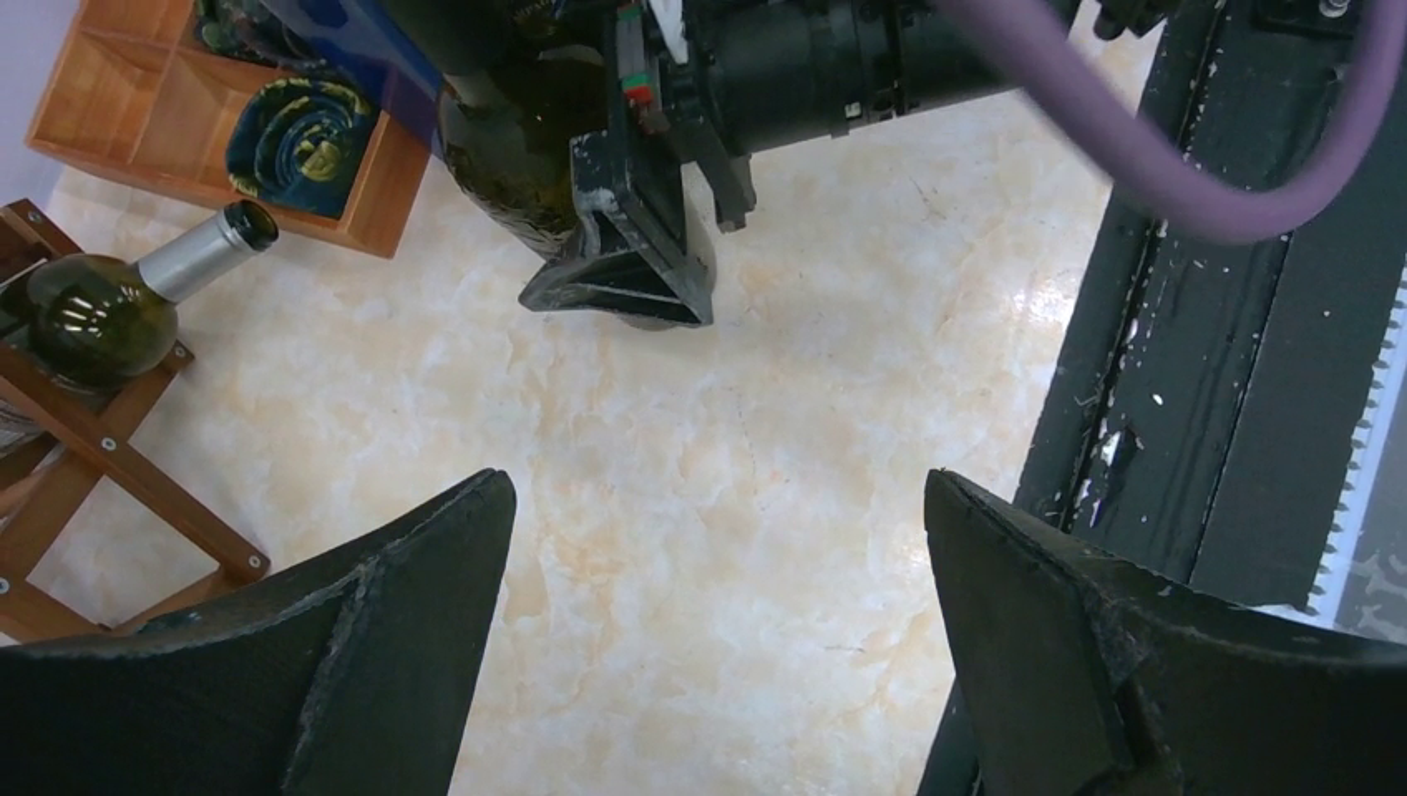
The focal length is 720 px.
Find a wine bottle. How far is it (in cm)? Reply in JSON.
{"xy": [85, 305], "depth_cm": 38.6}
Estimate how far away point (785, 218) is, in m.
0.43
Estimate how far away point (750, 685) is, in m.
0.40
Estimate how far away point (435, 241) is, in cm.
46.9
